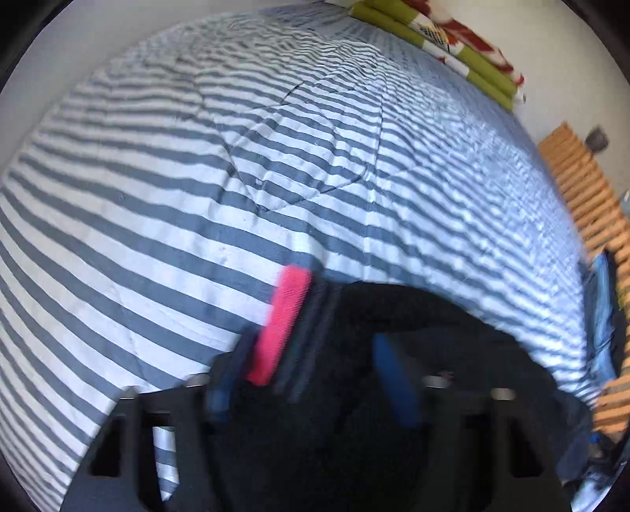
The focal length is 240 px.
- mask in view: no
